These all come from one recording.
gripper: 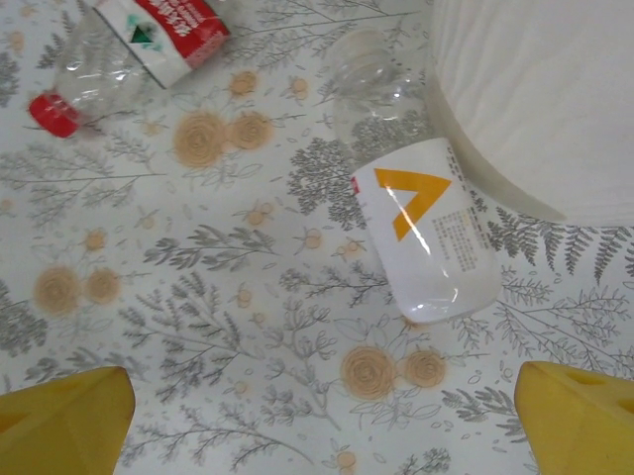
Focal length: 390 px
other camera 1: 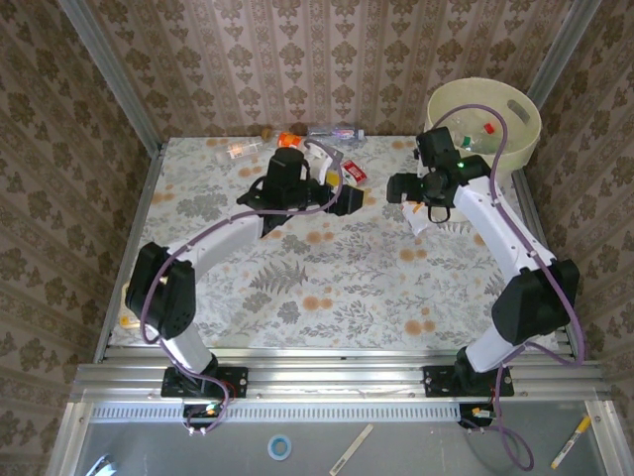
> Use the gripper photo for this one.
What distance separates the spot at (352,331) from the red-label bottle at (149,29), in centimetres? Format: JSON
{"answer_cm": 26.3}
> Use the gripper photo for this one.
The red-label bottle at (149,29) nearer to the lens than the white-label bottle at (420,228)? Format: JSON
{"answer": false}
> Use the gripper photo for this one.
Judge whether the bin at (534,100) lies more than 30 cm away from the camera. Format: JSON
{"answer": false}
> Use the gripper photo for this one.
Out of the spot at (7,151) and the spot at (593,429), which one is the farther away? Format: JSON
{"answer": "spot at (7,151)"}
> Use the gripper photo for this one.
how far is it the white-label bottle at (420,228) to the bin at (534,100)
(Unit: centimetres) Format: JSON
{"answer_cm": 9.6}
